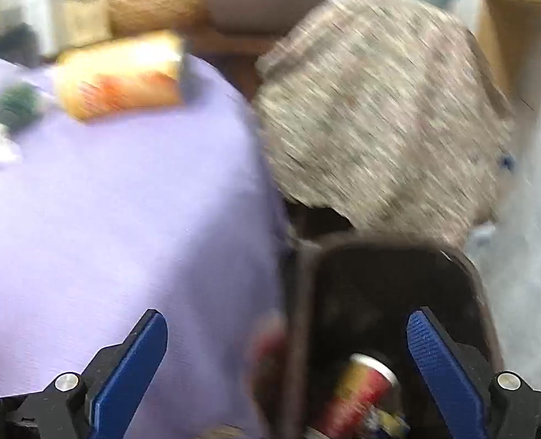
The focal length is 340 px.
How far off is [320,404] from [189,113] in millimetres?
456

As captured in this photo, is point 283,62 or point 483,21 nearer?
point 283,62

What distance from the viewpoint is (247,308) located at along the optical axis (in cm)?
21.8

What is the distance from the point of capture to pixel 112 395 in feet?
0.226

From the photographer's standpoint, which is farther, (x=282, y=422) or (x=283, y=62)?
(x=283, y=62)

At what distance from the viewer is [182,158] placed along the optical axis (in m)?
0.215

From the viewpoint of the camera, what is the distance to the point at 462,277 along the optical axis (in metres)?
0.352

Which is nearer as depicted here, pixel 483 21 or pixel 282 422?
pixel 282 422

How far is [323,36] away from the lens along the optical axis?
573 mm

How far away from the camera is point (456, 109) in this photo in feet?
1.902

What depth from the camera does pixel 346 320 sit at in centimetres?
47.5

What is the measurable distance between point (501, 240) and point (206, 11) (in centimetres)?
81.6

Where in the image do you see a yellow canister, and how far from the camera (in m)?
[122,82], 0.241 m

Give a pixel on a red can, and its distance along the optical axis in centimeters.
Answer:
(362, 399), 44.4 centimeters

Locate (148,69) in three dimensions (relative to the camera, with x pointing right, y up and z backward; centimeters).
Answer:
(-9.7, 11.7, -23.7)

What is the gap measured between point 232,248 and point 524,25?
3.726ft

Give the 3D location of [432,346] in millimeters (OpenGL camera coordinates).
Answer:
(48, -38, -87)

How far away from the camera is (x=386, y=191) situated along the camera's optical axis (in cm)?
69.4

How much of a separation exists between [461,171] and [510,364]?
0.440 m

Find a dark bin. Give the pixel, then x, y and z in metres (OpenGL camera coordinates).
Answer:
[392, 360], at (0.198, -0.232, -0.497)
